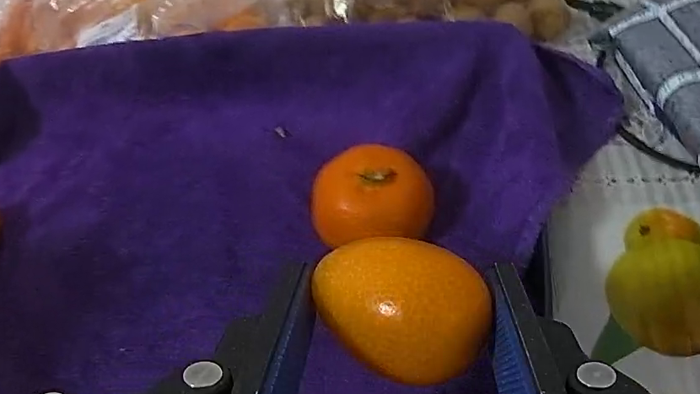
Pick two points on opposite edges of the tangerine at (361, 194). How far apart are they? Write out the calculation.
Actual size ≈ 4.2 cm
Opposite edges: (311, 200), (432, 187)
Size in pixels = √((432 − 311)² + (200 − 187)²) = 122 px
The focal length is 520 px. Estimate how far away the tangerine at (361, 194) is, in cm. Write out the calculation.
Depth = focal length × actual size / size in pixels = 520 × 4.2 / 122 = 17.9 cm
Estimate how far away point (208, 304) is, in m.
0.18
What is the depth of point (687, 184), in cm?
19.8
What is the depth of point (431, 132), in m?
0.21
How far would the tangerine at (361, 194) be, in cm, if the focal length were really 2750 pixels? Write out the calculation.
Depth = focal length × actual size / size in pixels = 2750 × 4.2 / 122 = 94.7 cm
